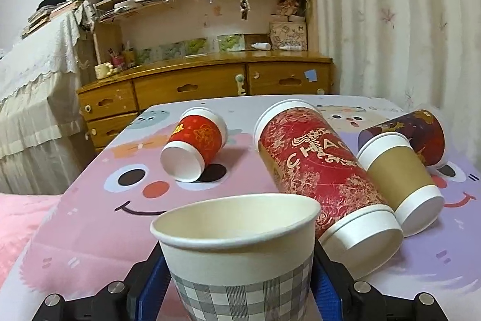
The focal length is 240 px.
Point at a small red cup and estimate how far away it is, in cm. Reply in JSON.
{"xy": [200, 132], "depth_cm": 32.0}
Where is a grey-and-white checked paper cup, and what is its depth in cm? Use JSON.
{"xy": [238, 255], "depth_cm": 6.5}
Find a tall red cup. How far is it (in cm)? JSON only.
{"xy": [306, 158], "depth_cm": 20.5}
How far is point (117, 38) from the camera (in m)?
1.35
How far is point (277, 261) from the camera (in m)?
0.07
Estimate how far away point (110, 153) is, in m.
0.45
